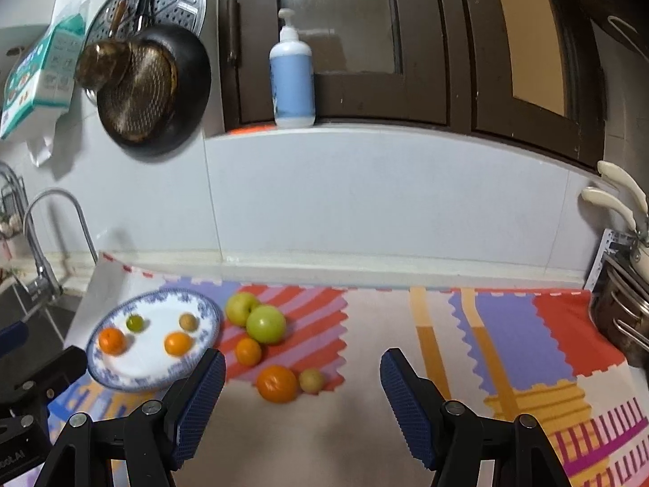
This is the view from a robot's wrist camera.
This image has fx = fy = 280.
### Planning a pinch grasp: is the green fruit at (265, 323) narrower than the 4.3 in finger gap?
yes

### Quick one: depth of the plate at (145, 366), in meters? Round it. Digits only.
0.31

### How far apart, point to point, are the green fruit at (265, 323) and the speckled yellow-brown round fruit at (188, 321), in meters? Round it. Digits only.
0.12

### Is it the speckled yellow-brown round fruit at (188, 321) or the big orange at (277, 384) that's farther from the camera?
speckled yellow-brown round fruit

